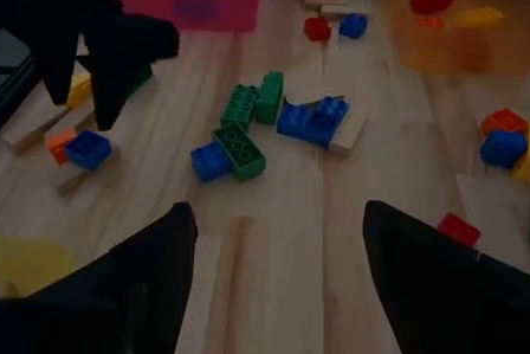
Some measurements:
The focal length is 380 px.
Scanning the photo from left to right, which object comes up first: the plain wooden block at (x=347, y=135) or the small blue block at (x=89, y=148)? the small blue block
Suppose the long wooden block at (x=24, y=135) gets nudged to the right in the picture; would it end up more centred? yes
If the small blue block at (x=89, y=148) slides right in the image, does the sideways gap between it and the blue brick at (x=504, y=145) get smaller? yes
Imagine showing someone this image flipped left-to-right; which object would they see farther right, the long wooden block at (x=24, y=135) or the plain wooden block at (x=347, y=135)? the long wooden block
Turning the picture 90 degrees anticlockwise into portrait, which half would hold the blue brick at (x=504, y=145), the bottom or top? top
